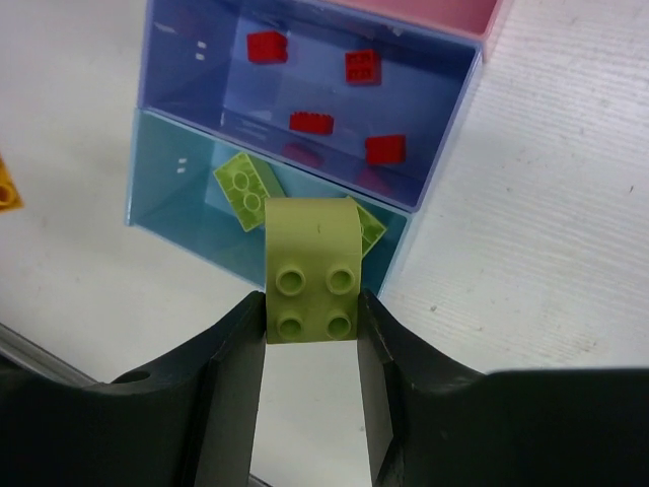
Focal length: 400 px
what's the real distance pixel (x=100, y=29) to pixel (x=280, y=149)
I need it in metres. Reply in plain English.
The vector from pixel (x=100, y=29) to pixel (x=280, y=149) has a length of 0.209 m.
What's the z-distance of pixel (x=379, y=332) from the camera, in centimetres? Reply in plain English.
Measured from the camera, pixel (x=379, y=332) is 9.9 cm away.
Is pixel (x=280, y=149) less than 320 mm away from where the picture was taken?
Yes
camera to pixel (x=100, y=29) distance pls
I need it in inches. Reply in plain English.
Along the camera's viewing axis, pixel (x=100, y=29) is 12.1 in out.
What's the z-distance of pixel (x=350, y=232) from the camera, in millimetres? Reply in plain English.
From the lens, pixel (x=350, y=232) is about 134 mm away.
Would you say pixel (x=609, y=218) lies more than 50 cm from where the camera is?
No
